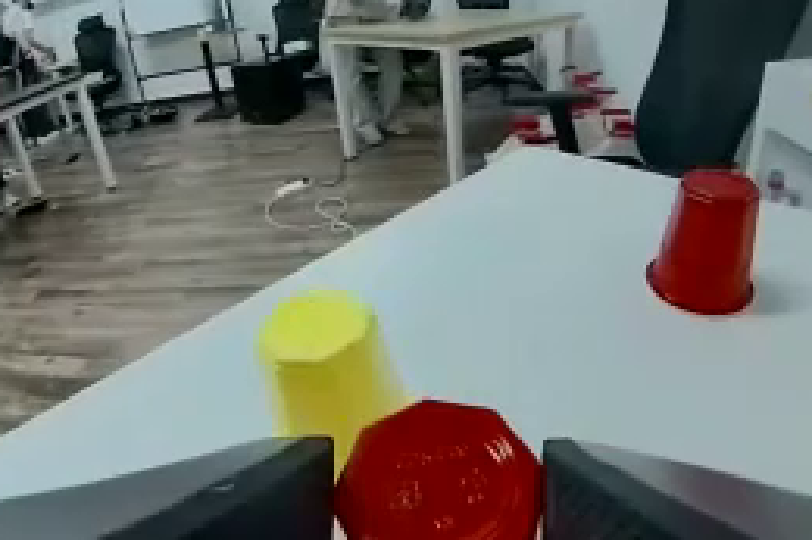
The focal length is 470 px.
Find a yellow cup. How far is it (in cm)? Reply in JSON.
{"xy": [332, 379], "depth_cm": 16.7}
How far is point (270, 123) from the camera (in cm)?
366.0
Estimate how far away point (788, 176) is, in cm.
61.0
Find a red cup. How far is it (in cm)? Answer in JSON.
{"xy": [470, 479], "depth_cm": 9.5}
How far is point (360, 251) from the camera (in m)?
0.38
